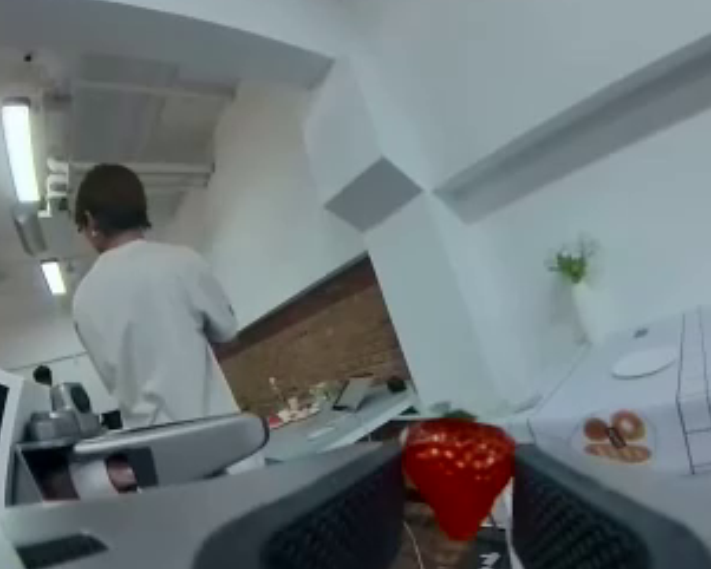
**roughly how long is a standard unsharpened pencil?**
About 19 cm, or 7.5 inches.

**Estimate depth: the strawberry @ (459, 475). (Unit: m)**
0.095

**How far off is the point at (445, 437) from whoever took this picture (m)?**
0.100

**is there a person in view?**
Yes, someone in a white top is standing on the left.

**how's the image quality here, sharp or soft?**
Soft and a bit blurry

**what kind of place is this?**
Indoor room with white walls, like a lab or workshop

